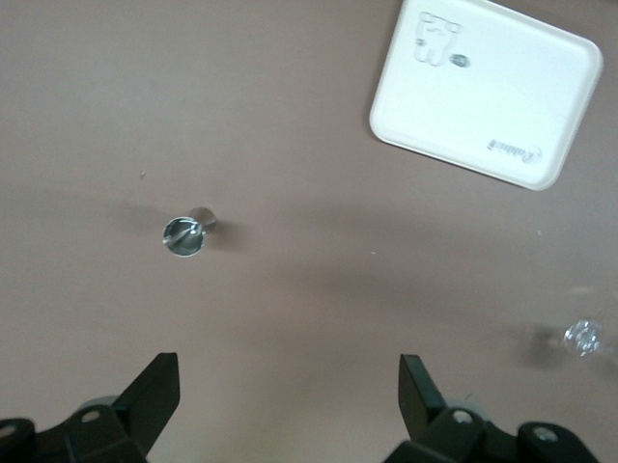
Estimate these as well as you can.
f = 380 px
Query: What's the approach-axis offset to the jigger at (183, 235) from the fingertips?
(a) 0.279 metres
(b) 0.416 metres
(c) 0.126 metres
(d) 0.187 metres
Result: a
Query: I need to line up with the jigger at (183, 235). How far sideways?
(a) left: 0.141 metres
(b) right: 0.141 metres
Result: a
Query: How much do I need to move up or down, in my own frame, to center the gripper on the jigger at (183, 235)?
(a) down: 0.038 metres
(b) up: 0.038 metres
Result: b
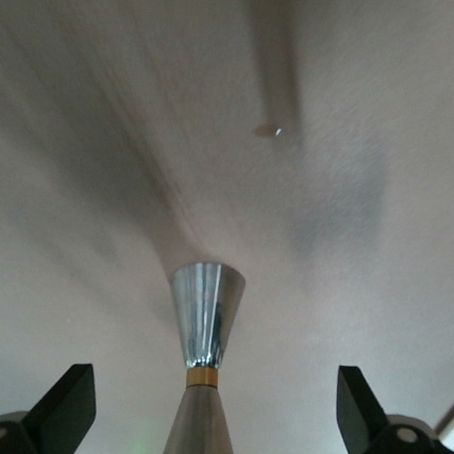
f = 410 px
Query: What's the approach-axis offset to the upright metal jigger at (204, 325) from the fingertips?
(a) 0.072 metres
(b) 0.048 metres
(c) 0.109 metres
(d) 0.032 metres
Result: d
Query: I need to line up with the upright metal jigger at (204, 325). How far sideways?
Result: Left: 0.007 metres.
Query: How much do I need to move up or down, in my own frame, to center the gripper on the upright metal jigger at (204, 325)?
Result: Up: 0.016 metres.
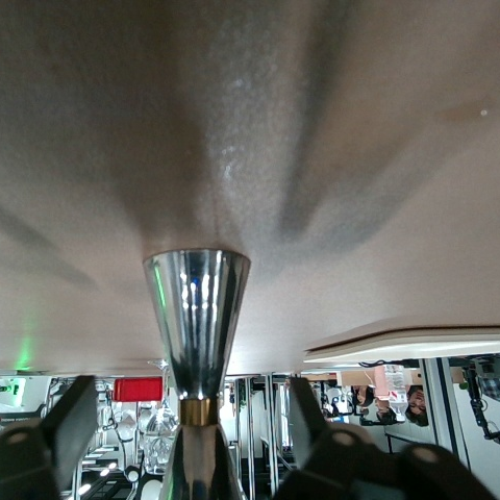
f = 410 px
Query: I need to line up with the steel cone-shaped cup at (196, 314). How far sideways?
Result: Right: 0.004 metres.
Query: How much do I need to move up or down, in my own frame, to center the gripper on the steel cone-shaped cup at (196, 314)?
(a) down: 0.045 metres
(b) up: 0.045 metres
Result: b
